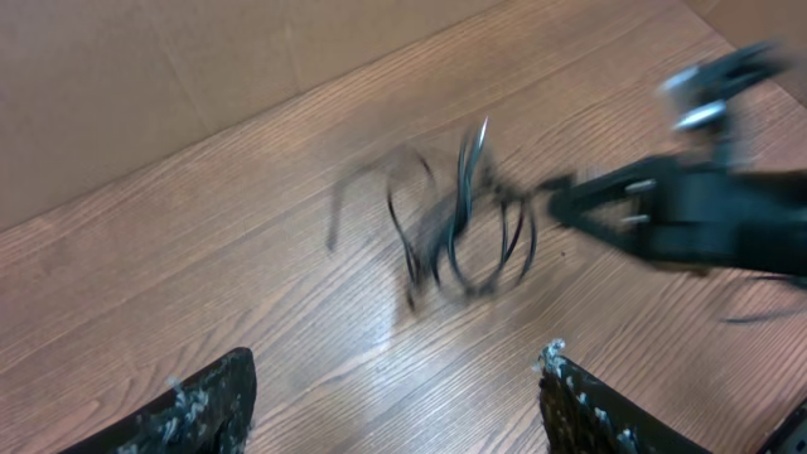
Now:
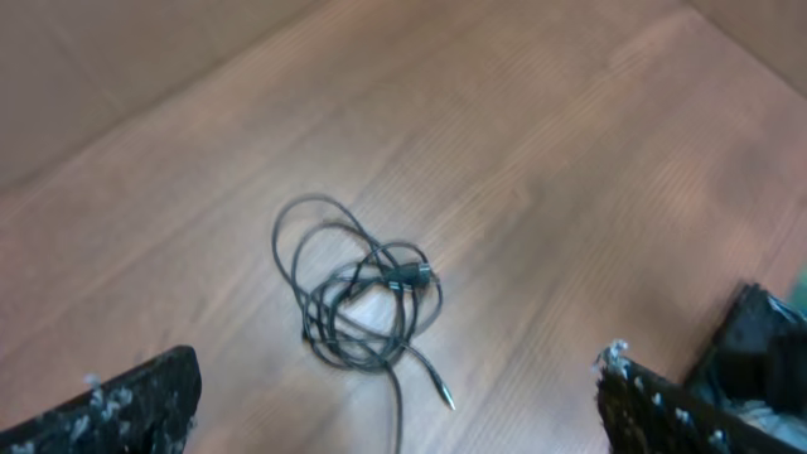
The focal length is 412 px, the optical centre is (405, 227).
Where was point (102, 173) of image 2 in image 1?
[183, 180]
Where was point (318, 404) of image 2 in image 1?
[336, 429]
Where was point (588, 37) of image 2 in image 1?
[659, 104]
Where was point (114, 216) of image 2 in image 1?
[185, 219]
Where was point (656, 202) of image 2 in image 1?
[715, 282]
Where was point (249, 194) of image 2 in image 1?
[305, 216]
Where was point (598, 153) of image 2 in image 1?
hidden
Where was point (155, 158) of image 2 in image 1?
[229, 172]
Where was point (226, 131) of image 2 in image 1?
[295, 156]
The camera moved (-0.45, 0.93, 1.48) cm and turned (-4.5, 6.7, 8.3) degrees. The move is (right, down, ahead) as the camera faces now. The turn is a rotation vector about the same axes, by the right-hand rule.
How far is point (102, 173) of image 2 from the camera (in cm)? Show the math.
Match in image 1: (183, 180)
Lens distortion: small
Corrected for the turn = (183, 180) rotated by (4.5, -6.7, -8.3) degrees = (106, 181)
Disparity in y = 181 - 173 = 8 px, too small to triangulate
Depth: about 50.7 cm
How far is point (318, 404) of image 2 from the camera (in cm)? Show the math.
Match in image 1: (336, 429)
Lens distortion: small
Corrected for the turn = (336, 429) rotated by (4.5, -6.7, -8.3) degrees = (316, 405)
Disparity in x = 316 - 318 = -2 px, too small to triangulate
Depth: about 45.9 cm
